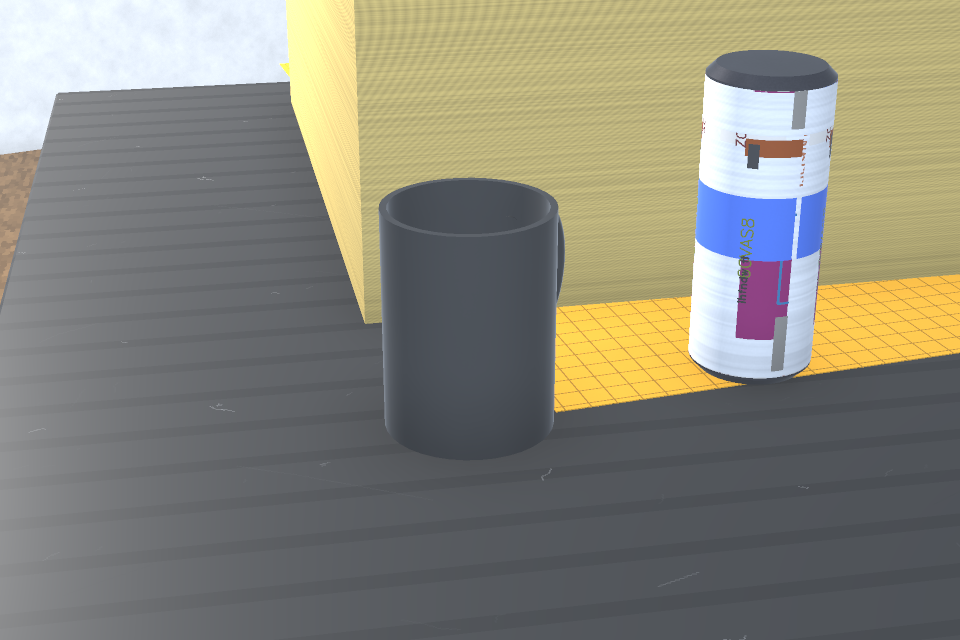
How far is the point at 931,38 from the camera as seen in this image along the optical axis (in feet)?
2.289

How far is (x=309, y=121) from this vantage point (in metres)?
0.914

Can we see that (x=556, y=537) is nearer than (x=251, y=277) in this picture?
Yes

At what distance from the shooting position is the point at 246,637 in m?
0.471

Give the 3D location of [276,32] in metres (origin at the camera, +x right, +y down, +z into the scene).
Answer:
(-0.452, -0.639, 3.311)

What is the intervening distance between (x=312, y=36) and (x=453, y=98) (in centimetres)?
21.1

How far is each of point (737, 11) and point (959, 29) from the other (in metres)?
0.112

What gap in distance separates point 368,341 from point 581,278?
0.355 ft

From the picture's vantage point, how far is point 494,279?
1.793 feet

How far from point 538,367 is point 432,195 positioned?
83mm

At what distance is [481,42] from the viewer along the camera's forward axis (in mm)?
655

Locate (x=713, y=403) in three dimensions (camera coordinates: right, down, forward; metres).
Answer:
(0.097, 0.035, 0.621)

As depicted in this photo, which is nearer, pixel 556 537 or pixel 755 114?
pixel 556 537

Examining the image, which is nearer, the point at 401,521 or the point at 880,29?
the point at 401,521

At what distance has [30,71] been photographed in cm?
309.1

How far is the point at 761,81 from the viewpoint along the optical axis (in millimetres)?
583

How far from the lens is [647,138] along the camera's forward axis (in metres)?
0.689
